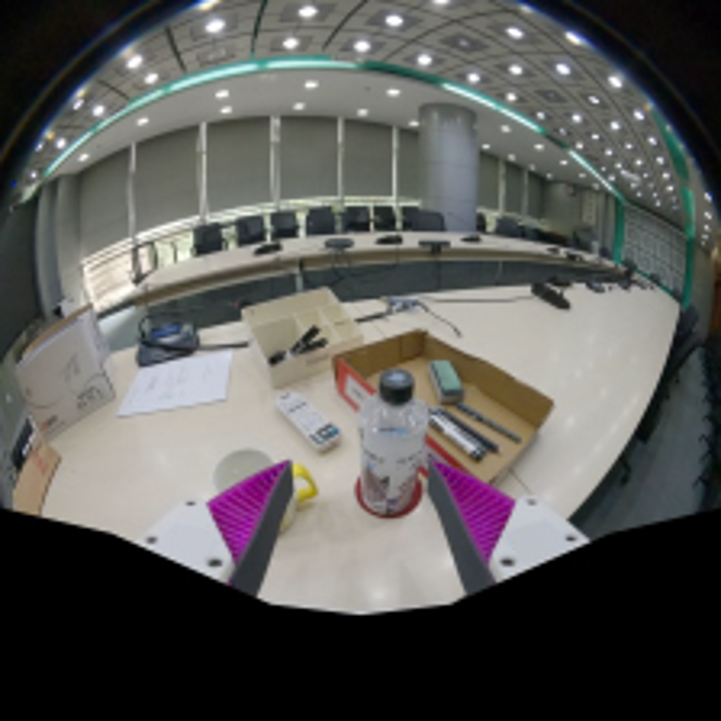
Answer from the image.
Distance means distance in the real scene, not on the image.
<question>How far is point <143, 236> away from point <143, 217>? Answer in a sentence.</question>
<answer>The estimated distance from point <143, 217> to point <143, 236> is 1.2 ft.</answer>
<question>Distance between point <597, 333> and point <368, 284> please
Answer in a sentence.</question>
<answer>In the real scene, point <597, 333> and point <368, 284> are separated by 6.1 ft, point to point.</answer>
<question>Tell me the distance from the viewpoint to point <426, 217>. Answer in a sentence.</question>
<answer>Point <426, 217> lies at roughly 10.6 ft from the camera.</answer>
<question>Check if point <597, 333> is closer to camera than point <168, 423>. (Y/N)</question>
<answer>N</answer>
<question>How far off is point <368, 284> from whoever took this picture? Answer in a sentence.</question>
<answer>From where the picture was taken, point <368, 284> is about 7.7 ft away.</answer>
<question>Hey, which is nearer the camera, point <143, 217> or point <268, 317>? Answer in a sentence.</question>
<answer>Weighing point <143, 217> against point <268, 317> for camera distance, the nearer is point <268, 317>.</answer>
